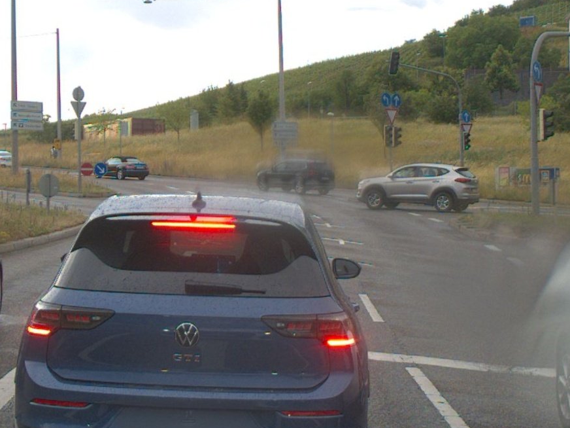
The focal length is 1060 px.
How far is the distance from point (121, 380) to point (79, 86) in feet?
143

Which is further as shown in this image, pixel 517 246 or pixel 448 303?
pixel 517 246

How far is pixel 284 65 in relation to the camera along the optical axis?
223ft

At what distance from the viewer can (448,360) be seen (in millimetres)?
9806

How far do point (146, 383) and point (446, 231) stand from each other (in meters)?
24.7

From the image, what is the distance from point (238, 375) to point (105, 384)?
1.92ft

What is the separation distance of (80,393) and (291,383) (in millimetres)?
930

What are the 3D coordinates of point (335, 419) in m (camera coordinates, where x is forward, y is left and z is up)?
(4.68, -0.22, -0.86)

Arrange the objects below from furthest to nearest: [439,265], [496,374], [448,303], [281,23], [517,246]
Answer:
1. [281,23]
2. [517,246]
3. [439,265]
4. [448,303]
5. [496,374]

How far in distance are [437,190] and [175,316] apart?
34.2 meters

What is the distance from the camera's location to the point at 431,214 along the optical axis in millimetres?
35233

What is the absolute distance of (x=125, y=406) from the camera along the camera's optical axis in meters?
4.61

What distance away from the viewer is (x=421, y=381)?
8720 millimetres

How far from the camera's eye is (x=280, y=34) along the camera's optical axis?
67853 millimetres

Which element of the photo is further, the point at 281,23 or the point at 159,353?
the point at 281,23

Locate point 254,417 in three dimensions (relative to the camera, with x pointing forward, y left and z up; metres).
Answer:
(4.65, 0.13, -0.85)

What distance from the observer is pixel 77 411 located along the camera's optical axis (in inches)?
180

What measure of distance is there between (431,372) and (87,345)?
5104 millimetres

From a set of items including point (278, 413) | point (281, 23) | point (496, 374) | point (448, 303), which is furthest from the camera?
point (281, 23)

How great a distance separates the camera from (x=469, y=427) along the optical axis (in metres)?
7.17

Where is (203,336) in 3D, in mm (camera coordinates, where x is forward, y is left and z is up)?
(4637, 359, -509)

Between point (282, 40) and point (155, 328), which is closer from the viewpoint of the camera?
point (155, 328)

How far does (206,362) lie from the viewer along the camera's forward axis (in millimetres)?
4624
